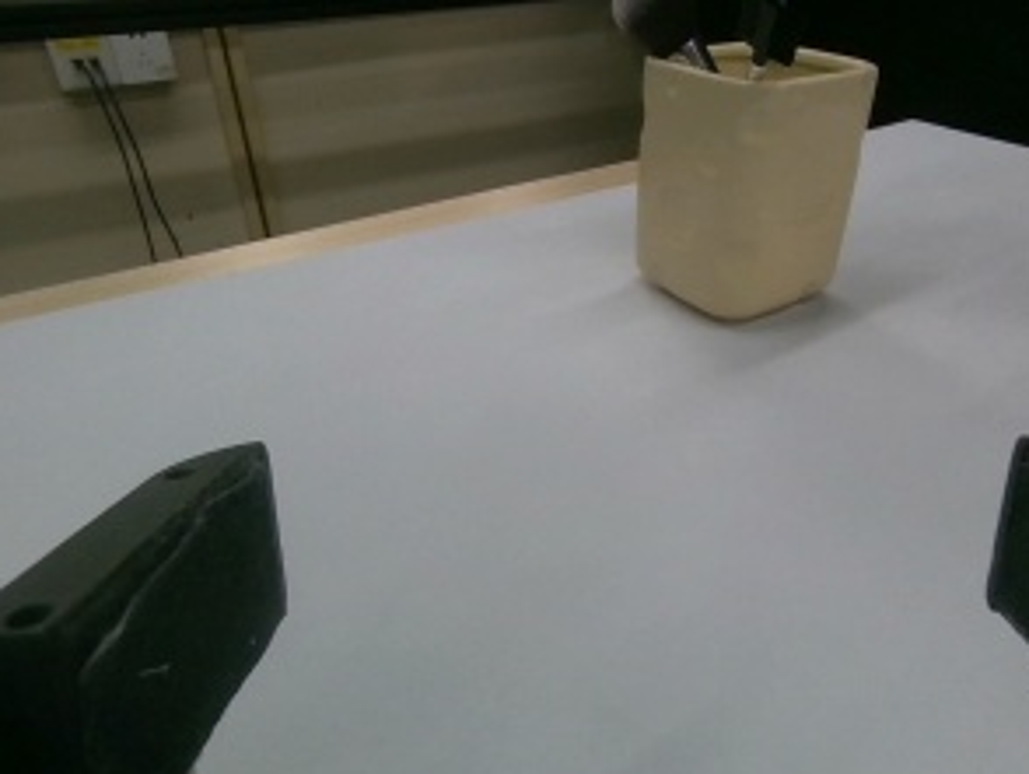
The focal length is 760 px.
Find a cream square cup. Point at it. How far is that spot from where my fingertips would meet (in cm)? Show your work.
Where the fingertips would meet: at (626, 471), depth ≈ 11.4 cm
Cream square cup: at (747, 155), depth ≈ 31.2 cm
Forward = object depth - fingertip depth = 31.2 - 11.4 = 19.8 cm
Right of the fingertips ≈ 6.7 cm
Down from the fingertips ≈ -11.6 cm
Straight-line distance = sqrt(forward^2 + right^2 + down^2) = sqrt(19.8^2 + 6.7^2 + (-11.6)^2) = 23.9 cm
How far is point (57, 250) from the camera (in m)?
1.264
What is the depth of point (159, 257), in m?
1.364
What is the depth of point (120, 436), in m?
0.290
